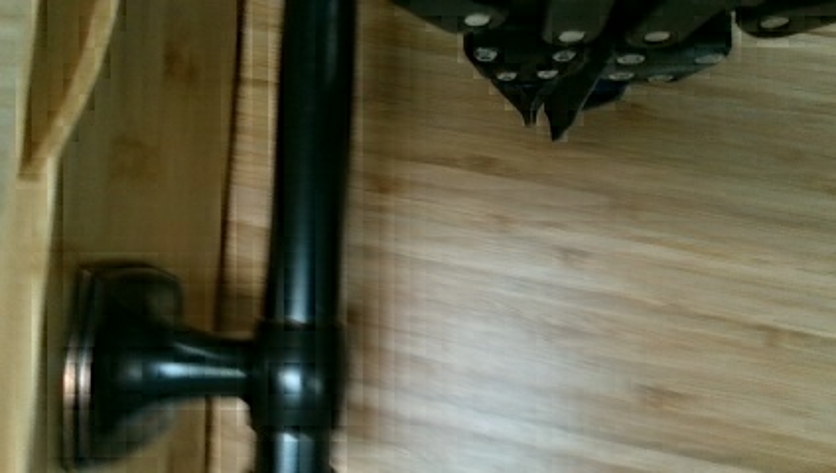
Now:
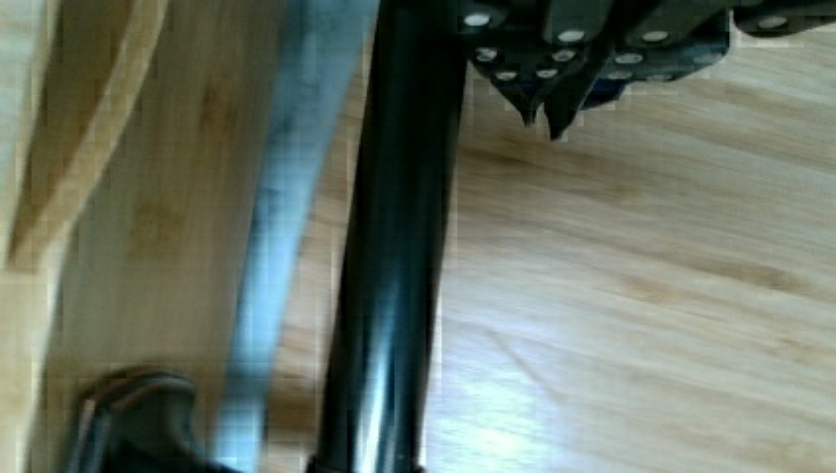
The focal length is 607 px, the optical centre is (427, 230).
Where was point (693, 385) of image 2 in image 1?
[422, 258]
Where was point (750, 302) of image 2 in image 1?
[468, 186]
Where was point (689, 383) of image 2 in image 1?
[419, 256]
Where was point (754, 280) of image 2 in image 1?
[471, 168]
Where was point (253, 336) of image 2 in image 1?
hidden
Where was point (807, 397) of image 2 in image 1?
[517, 260]
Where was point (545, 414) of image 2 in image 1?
hidden
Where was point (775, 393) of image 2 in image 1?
[491, 259]
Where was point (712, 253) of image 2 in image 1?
[436, 148]
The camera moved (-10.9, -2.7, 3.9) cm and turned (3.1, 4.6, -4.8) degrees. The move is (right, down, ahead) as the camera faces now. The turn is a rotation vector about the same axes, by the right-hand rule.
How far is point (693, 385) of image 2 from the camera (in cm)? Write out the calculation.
Same point in image 1: (422, 258)
Lens distortion: small
Corrected for the turn = (422, 258) rotated by (-3.1, -4.6, 4.8) degrees = (369, 289)
Shift in x = 369 − 693 = -324 px
Pixels from centre = 369 − 427 = -58 px
Depth = (focal length × move right − pixels from centre × move ahead) ÷ shift = (607 × (-10.9) − (-58) × 3.9) ÷ (-324) = (-6616.3 − (-226.2)) ÷ (-324) = -6390.1 ÷ (-324) = 19.7 cm
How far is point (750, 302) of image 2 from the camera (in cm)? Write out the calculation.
Same point in image 1: (468, 186)
Lens distortion: small
Corrected for the turn = (468, 186) rotated by (-3.1, -4.6, 4.8) degrees = (421, 220)
Shift in x = 421 − 750 = -329 px
Pixels from centre = 421 − 427 = -6 px
Depth = (focal length × move right − pixels from centre × move ahead) ÷ shift = (607 × (-10.9) − (-6) × 3.9) ÷ (-329) = (-6616.3 − (-23.4)) ÷ (-329) = -6592.9 ÷ (-329) = 20.0 cm
